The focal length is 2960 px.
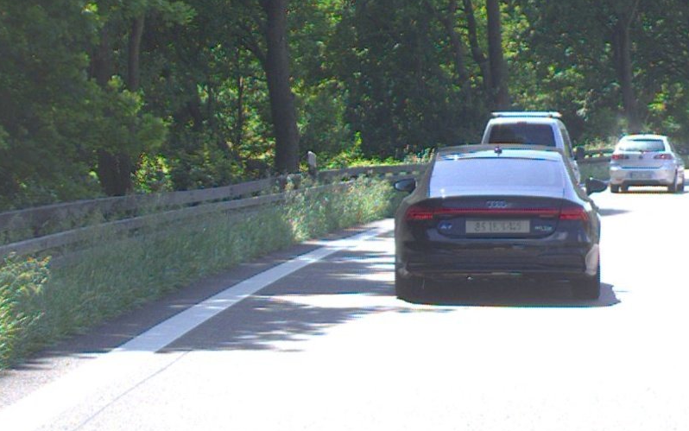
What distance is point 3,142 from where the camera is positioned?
3298 cm

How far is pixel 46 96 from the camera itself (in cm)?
3545

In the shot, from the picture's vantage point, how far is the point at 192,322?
23002 mm

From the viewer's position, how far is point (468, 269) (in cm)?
2566

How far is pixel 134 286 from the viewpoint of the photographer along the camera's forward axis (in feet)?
79.3

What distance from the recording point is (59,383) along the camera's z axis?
17668mm

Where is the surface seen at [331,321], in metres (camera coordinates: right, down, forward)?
(-0.11, 0.83, 23.26)

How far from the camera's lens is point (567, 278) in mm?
26197

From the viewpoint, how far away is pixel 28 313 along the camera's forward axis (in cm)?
1883

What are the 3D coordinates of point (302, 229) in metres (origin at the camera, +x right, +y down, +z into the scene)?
(-0.54, 0.18, 38.16)

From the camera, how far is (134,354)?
787 inches
